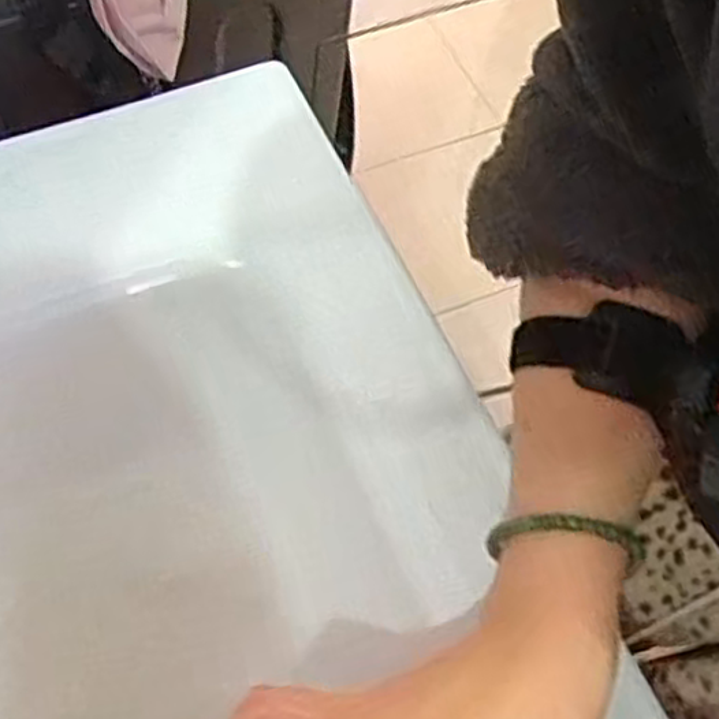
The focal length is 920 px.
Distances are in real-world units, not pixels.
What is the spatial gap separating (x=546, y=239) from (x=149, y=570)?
0.332 metres

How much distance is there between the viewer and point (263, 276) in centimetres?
55.7

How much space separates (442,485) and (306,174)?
0.201 meters

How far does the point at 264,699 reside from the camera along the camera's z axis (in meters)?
0.374

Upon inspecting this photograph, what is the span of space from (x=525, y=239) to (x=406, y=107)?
1.496 meters

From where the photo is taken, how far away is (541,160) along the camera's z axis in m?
0.353

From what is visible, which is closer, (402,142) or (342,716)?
(342,716)

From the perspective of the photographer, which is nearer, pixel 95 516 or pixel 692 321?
pixel 692 321

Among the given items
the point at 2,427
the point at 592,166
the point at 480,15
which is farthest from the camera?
the point at 480,15

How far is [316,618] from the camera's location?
1.869 feet

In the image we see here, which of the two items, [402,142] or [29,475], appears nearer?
[29,475]

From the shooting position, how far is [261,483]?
0.580 meters

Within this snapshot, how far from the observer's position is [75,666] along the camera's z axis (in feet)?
1.756

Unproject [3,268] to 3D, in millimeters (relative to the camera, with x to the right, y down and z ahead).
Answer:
(-214, -54, 535)

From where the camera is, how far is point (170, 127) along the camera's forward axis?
573 millimetres

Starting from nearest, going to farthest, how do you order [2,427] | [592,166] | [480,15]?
[592,166] → [2,427] → [480,15]

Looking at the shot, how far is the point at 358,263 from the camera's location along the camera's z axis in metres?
0.554

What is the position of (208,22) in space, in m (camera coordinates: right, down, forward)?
(-0.113, -0.254, 0.669)

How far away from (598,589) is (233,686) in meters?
0.280

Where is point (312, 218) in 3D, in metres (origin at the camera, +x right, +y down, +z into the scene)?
(-0.028, -0.086, 0.554)

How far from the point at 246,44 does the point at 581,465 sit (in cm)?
47.8

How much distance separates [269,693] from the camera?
37.4cm

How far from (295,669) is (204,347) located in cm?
19.4
